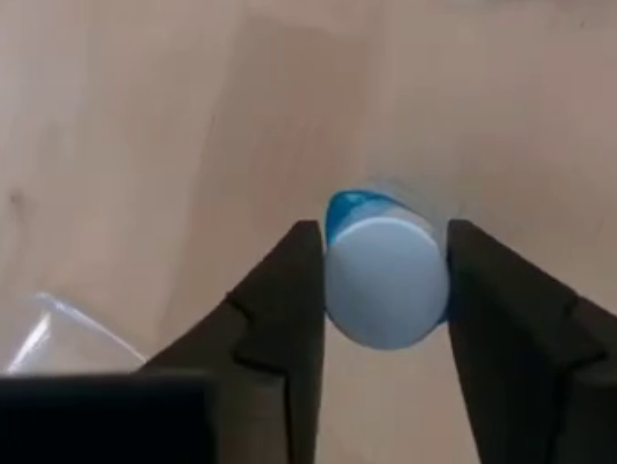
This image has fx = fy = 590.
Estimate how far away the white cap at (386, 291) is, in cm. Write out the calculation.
Real size ~ 2.2 cm
Endpoints: (386, 212), (386, 348)
Apparent size = 348 - 212 = 136 px
Distance = focal length * real size / apparent size = 590 * 2.2 / 136 = 9.5 cm
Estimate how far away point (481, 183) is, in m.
0.182
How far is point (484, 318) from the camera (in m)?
0.082
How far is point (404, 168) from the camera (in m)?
0.186
